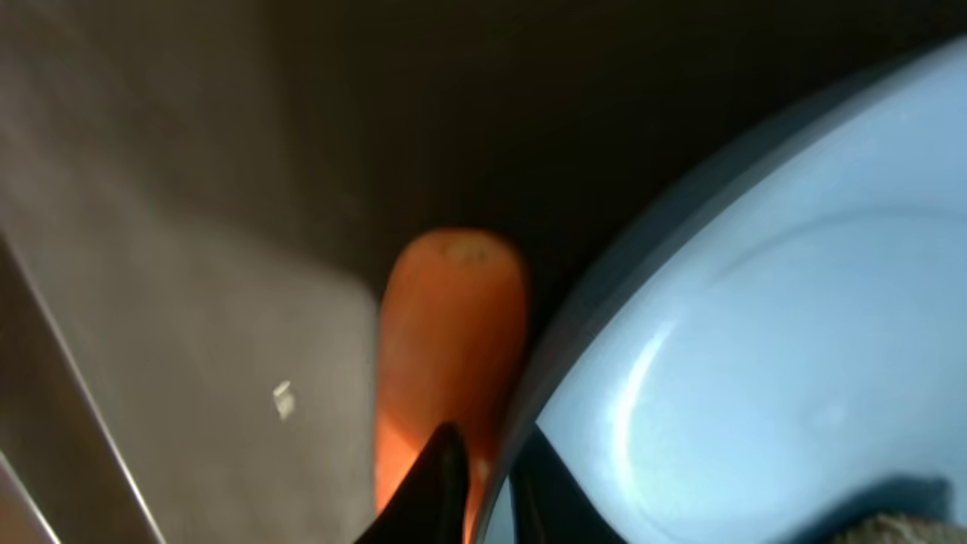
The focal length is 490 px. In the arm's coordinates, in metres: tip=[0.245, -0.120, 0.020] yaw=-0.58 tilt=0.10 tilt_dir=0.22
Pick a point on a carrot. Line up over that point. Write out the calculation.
Carrot: at (455, 299)
Going straight down, the gripper lands at: (482, 445)
Error right in the picture ≈ -0.004 m
Error up in the picture ≈ 0.026 m
Picture right, in the arm's axes = (cos(yaw), sin(yaw)) = (cos(-0.58), sin(-0.58)) = (0.836, -0.548)
Picture up, in the arm's axes = (-sin(yaw), cos(yaw)) = (0.548, 0.836)
Move = error right × picture right + error up × picture up = -0.004 × (0.836, -0.548) + 0.026 × (0.548, 0.836) = (0.011, 0.024) m
Target = tip + move = (0.245, -0.120) + (0.011, 0.024) = (0.256, -0.096) m
Length of the move = √(0.011² + 0.024²) = 0.026 m
Lined up to begin with (within 0.02 m)? 0.026 ≥ 0.02, so no
